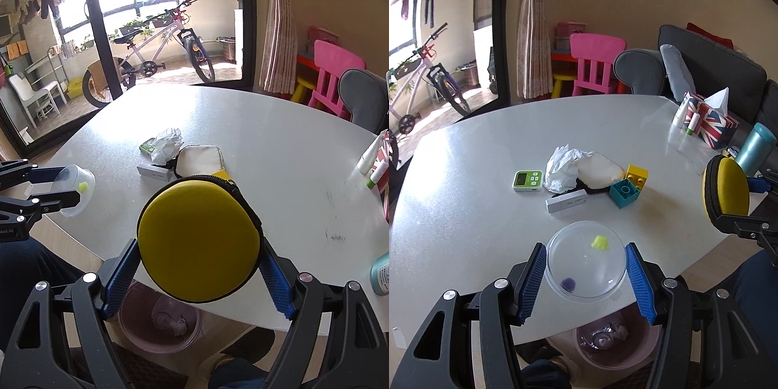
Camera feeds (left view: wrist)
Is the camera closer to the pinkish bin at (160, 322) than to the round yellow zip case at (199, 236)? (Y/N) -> N
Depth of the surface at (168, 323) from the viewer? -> Maybe 49.4 centimetres.
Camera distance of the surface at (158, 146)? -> 27.9 centimetres, roughly.
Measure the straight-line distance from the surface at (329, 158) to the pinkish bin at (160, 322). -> I get 66.2 centimetres.
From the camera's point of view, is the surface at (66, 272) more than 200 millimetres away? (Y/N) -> Y
